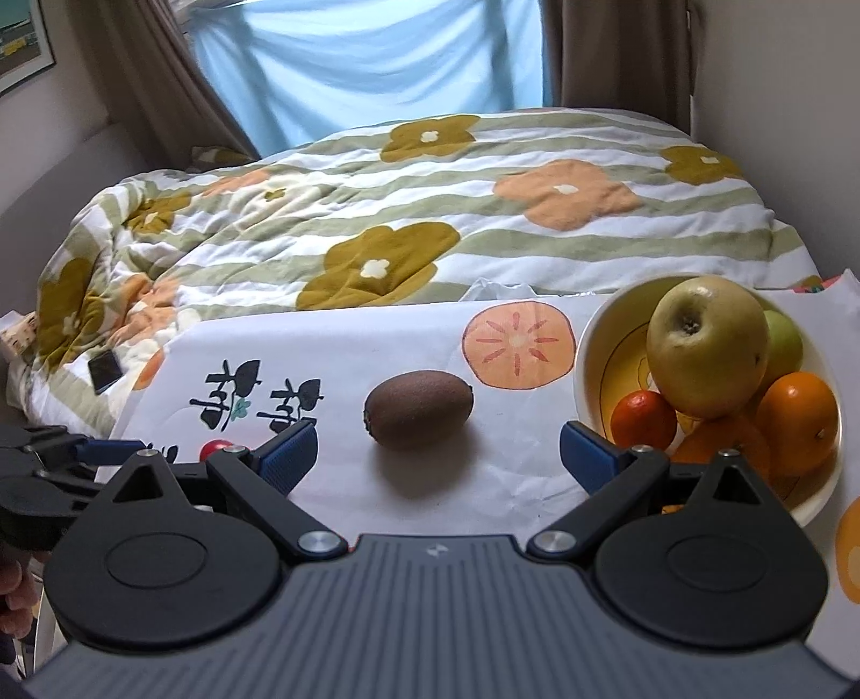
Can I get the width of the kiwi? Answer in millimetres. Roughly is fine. 46 millimeters
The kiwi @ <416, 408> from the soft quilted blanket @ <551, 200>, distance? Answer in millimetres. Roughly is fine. 633 millimeters
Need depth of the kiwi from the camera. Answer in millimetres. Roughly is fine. 229 millimeters
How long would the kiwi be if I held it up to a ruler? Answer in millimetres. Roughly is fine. 67 millimeters
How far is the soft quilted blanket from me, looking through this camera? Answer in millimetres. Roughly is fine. 733 millimeters
